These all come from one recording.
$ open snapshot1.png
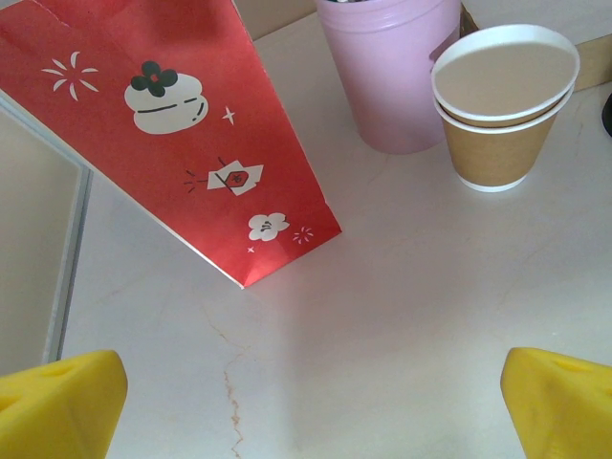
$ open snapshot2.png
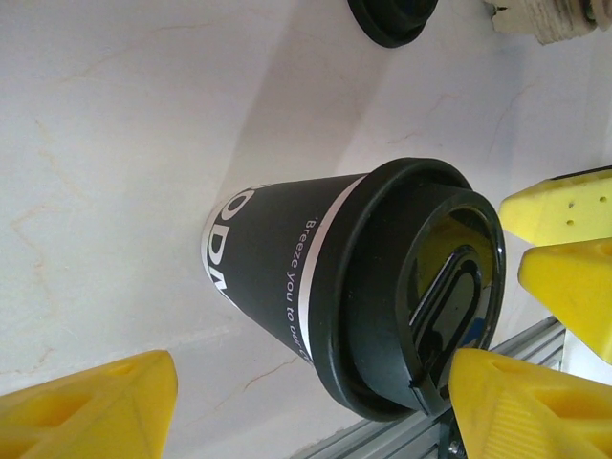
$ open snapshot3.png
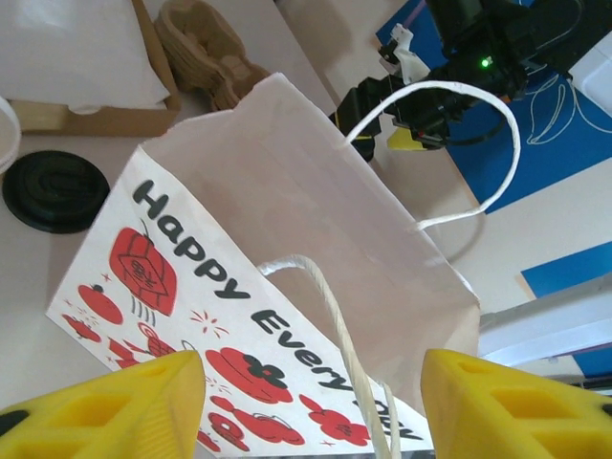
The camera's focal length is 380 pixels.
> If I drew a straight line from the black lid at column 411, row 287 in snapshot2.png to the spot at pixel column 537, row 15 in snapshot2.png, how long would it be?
32.1 cm
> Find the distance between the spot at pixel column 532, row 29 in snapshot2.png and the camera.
32.2 cm
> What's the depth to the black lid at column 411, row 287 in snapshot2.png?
10.0 cm
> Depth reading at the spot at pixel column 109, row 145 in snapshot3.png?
42.4 cm
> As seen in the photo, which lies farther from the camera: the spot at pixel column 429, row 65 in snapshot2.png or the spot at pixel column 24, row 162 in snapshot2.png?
the spot at pixel column 429, row 65 in snapshot2.png
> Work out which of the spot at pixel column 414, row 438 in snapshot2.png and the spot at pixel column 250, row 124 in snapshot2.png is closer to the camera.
the spot at pixel column 250, row 124 in snapshot2.png
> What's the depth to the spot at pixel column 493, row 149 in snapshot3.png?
67.3 cm
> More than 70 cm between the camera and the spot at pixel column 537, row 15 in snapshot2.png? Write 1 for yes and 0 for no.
0
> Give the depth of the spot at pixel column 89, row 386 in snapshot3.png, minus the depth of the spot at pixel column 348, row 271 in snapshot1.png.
-25.8 cm
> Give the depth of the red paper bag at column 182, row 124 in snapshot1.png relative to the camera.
20.6 cm
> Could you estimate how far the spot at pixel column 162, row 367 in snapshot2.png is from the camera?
8.7 cm
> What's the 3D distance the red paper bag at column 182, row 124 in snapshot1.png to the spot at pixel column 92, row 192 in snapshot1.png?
38.5 cm
